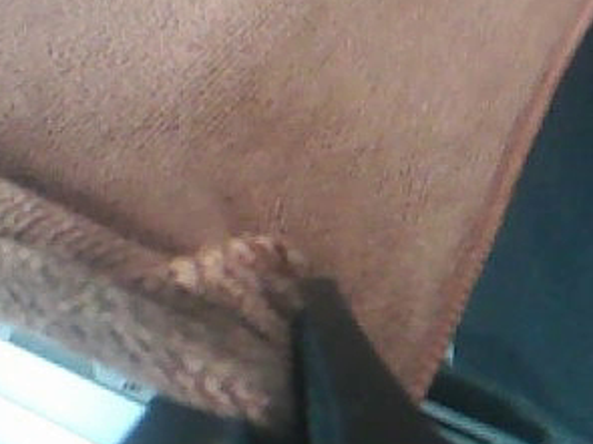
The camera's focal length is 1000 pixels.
What's the camera's distance to the spot at pixel (507, 372)?
=> 36.1 centimetres
Need depth of the spot at pixel (487, 394) from the camera.
=> 36.3 centimetres
Say the depth of the spot at pixel (563, 436).
=> 35.6 centimetres
So how far away from us is the spot at pixel (493, 412) in this picture?
=> 36.3 centimetres
Based on this photo, what's the distance between the spot at pixel (563, 436) and the spot at pixel (493, 412)?
=> 2.4 centimetres
